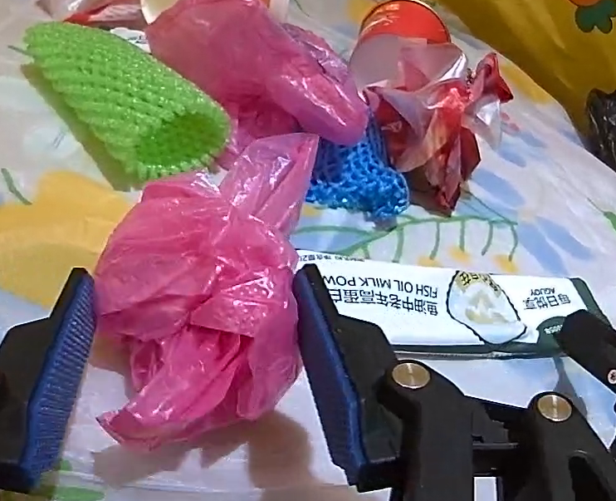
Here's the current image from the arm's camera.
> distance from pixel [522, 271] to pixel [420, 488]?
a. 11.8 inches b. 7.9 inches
b.
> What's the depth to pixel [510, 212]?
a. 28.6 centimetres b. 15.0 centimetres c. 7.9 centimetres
a.
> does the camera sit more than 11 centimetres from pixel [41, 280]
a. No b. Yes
b.
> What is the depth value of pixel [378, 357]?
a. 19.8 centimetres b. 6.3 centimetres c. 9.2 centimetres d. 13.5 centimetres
c.
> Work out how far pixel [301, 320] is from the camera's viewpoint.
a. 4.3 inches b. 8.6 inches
a.
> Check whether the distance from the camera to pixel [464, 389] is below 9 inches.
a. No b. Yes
b.
